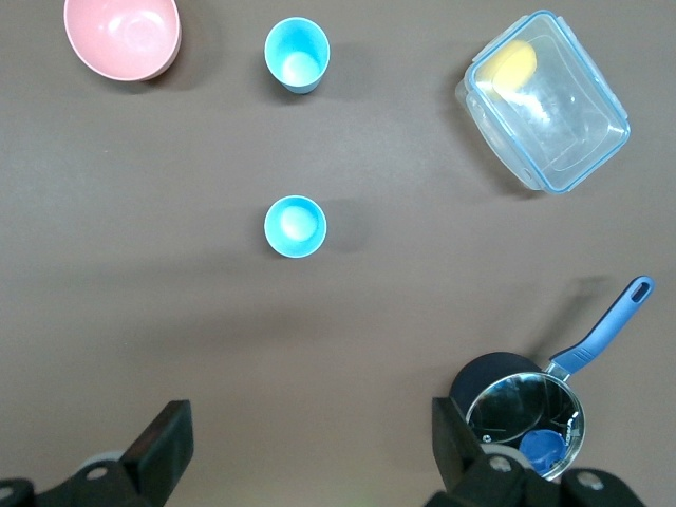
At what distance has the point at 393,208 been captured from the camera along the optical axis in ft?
1.94

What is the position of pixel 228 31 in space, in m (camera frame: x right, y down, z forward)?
(-0.151, -0.303, 0.548)

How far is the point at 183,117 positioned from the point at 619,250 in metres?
0.67

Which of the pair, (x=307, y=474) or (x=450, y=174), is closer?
(x=450, y=174)

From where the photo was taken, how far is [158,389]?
618mm

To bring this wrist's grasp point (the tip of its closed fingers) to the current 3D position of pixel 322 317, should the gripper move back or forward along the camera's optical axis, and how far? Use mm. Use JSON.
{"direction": "forward", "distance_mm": 447}

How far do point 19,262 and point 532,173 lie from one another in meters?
0.72

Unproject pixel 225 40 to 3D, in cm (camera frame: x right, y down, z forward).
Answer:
(-15.6, -29.1, 55.0)

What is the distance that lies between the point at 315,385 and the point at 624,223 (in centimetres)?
52.6

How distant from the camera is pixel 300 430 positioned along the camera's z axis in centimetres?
63.6

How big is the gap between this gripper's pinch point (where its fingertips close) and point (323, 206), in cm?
44.4

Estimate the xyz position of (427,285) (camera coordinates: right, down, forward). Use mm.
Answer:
(129, 46, 610)

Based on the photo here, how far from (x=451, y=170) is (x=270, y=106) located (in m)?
0.27

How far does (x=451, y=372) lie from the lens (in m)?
0.63

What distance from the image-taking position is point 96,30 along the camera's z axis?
0.51 meters

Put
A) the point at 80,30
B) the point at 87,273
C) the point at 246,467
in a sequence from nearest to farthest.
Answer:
the point at 80,30
the point at 87,273
the point at 246,467

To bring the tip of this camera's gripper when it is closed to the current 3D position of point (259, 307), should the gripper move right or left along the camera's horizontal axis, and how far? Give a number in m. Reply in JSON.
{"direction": "left", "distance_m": 0.109}

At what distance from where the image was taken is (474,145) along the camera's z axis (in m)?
0.58

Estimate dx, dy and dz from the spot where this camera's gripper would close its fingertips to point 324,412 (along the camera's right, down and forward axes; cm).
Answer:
(-1.4, 18.5, 47.0)

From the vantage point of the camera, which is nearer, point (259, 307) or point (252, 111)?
point (252, 111)

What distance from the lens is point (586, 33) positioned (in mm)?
565

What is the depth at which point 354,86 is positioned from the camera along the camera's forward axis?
566 mm

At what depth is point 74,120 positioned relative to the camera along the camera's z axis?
1.828 feet

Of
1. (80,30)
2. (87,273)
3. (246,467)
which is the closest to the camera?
(80,30)

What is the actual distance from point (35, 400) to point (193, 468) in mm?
259

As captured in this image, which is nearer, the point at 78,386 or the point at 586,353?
the point at 586,353

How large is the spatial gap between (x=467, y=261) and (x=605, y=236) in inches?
8.39
